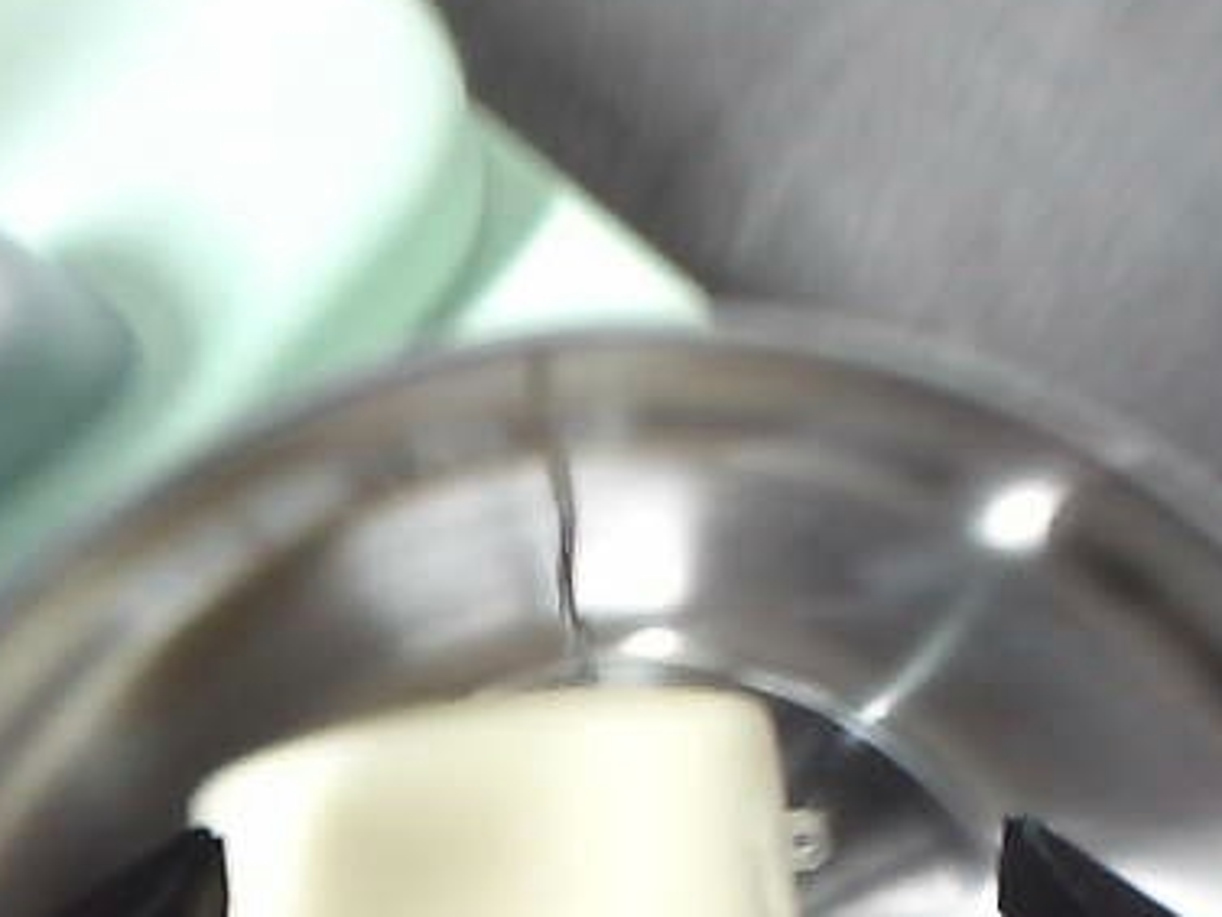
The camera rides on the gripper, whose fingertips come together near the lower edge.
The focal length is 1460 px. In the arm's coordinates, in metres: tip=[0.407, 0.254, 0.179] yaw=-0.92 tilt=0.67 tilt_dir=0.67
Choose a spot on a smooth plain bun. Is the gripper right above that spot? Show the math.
Smooth plain bun: pixel (505, 892)
Going straight down, the gripper lands at: (621, 880)
Offset right in the picture ≈ -0.011 m
Offset up in the picture ≈ -0.001 m
Picture right, in the arm's axes = (cos(yaw), sin(yaw)) = (cos(-0.92), sin(-0.92)) = (0.606, -0.796)
Picture up, in the arm's axes = (-sin(yaw), cos(yaw)) = (0.796, 0.606)
Move = offset right × picture right + offset up × picture up = -0.011 × (0.606, -0.796) + (-0.001) × (0.796, 0.606) = (-0.007, 0.008) m
New position = tip + move = (0.407, 0.254) + (-0.007, 0.008) = (0.400, 0.262) m
Length of the move = √((-0.007)² + 0.008²) = 0.011 m
Lined up (within 0.02 m)? 0.011 < 0.02, so yes
